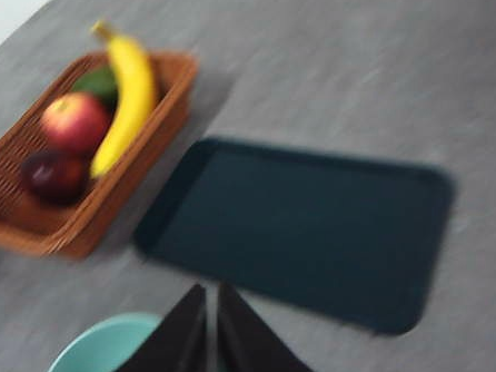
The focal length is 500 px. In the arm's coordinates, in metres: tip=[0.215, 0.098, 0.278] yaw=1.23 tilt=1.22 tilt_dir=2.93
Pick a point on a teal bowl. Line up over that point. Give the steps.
Teal bowl: at (95, 364)
Where the gripper would land: below the image
Offset right in the image: about -0.167 m
Offset up in the image: about 0.114 m
Image right, in the arm's axes = (cos(yaw), sin(yaw)) = (cos(1.23), sin(1.23)) = (0.334, 0.942)
Image up, in the arm's axes = (-sin(yaw), cos(yaw)) = (-0.942, 0.334)
Move = offset right * image right + offset up * image up = -0.167 * (0.334, 0.942) + 0.114 * (-0.942, 0.334) = (-0.163, -0.119) m
Goal = tip + move = (0.215, 0.098) + (-0.163, -0.119) = (0.052, -0.021) m
Length of the move = sqrt((-0.163)^2 + (-0.119)^2) = 0.202 m
Lined up before the move (within 0.02 m)? 0.202 >= 0.02, so no
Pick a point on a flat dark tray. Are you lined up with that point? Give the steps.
Flat dark tray: at (300, 226)
Where the gripper would land: below the image
Offset right in the image: about 0.001 m
Offset up in the image: about 0.228 m
Image right, in the arm's axes = (cos(yaw), sin(yaw)) = (cos(1.23), sin(1.23)) = (0.334, 0.942)
Image up, in the arm's axes = (-sin(yaw), cos(yaw)) = (-0.942, 0.334)
Move = offset right * image right + offset up * image up = 0.001 * (0.334, 0.942) + 0.228 * (-0.942, 0.334) = (-0.214, 0.077) m
Goal = tip + move = (0.215, 0.098) + (-0.214, 0.077) = (0.001, 0.175) m
Length of the move = sqrt((-0.214)^2 + 0.077^2) = 0.227 m
Lined up (within 0.02 m)? 0.227 >= 0.02, so no
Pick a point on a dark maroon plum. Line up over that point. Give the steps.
Dark maroon plum: at (53, 175)
Where the gripper would land: below the image
Offset right in the image: about -0.232 m
Offset up in the image: about 0.313 m
Image right, in the arm's axes = (cos(yaw), sin(yaw)) = (cos(1.23), sin(1.23)) = (0.334, 0.942)
Image up, in the arm's axes = (-sin(yaw), cos(yaw)) = (-0.942, 0.334)
Move = offset right * image right + offset up * image up = -0.232 * (0.334, 0.942) + 0.313 * (-0.942, 0.334) = (-0.372, -0.114) m
Goal = tip + move = (0.215, 0.098) + (-0.372, -0.114) = (-0.157, -0.016) m
Length of the move = sqrt((-0.372)^2 + (-0.114)^2) = 0.389 m
Lined up before the move (within 0.02 m)? 0.389 >= 0.02, so no
